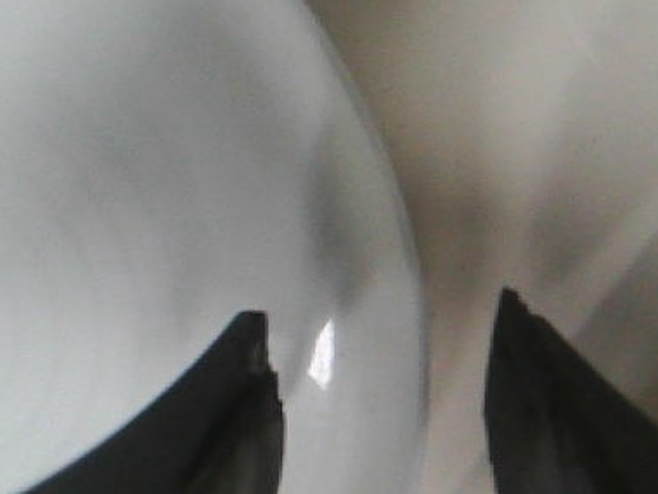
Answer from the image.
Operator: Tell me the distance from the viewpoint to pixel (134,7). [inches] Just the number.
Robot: 5.1
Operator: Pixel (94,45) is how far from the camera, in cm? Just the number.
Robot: 13.4
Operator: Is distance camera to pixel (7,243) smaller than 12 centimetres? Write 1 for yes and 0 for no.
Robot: 0
